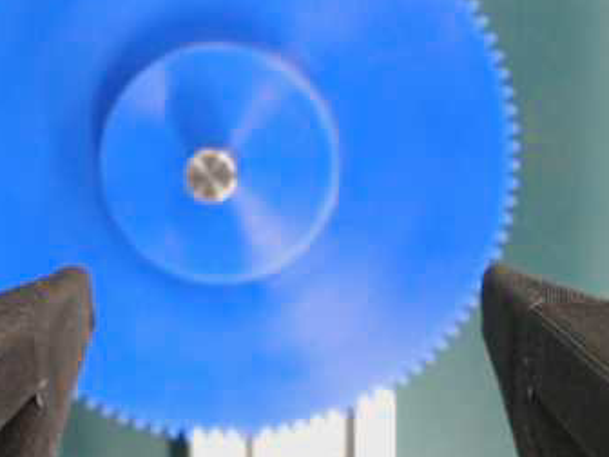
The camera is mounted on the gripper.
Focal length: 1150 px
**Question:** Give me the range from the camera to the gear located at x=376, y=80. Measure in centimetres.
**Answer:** Looks like 29.9 centimetres.

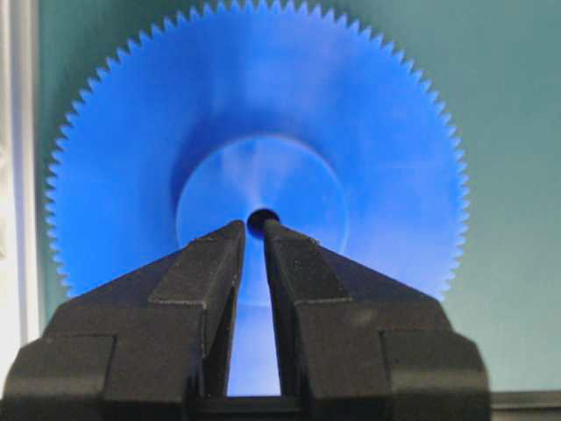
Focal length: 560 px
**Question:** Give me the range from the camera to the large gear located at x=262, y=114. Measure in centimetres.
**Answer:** Looks like 20.3 centimetres.

